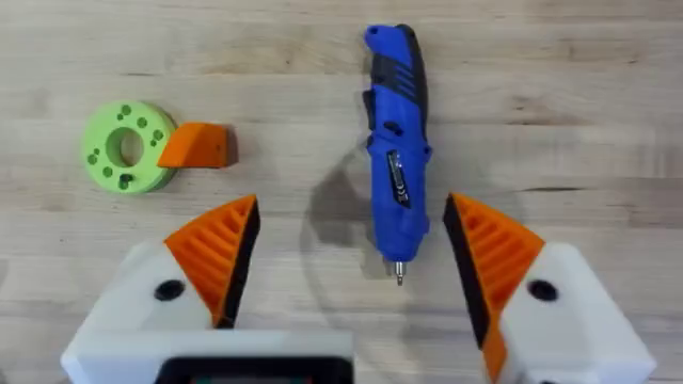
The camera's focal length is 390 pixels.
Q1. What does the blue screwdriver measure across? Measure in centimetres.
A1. 5.3cm.

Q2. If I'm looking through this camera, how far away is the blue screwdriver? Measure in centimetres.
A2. 32.3cm.

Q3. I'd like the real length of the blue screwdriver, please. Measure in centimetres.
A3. 20.0cm.

